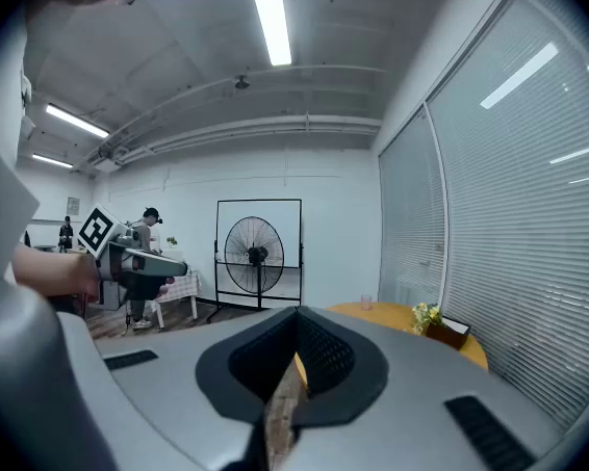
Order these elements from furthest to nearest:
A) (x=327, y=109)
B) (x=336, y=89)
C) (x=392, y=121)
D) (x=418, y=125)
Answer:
(x=327, y=109)
(x=336, y=89)
(x=392, y=121)
(x=418, y=125)

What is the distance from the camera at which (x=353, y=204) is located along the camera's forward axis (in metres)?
2.357

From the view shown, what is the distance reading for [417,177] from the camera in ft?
3.913

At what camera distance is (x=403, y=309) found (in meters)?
0.980

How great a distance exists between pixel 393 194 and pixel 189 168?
365.9cm

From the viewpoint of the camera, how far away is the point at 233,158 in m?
2.655

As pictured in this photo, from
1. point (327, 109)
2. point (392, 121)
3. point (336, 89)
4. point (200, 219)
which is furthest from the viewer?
point (200, 219)

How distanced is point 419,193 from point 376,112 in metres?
1.651

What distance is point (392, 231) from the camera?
1.723 metres

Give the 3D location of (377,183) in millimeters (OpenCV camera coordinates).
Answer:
(1256, -793, 2151)

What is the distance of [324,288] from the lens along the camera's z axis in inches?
95.02

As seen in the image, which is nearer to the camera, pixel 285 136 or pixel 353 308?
pixel 353 308

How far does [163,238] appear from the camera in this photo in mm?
2827

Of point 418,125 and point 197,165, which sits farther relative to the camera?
point 197,165

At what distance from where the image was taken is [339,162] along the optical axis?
2405mm

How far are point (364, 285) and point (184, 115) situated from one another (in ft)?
15.828

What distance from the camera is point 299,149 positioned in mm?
2500

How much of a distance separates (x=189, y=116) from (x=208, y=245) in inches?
110.34

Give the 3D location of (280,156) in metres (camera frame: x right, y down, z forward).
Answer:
(-0.249, -1.366, 2.540)

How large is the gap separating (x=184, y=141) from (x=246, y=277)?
2.541m

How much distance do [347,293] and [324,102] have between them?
327.3 cm

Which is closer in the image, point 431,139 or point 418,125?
point 431,139

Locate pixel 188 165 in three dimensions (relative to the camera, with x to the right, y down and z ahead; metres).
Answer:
(-2.218, -1.444, 2.793)
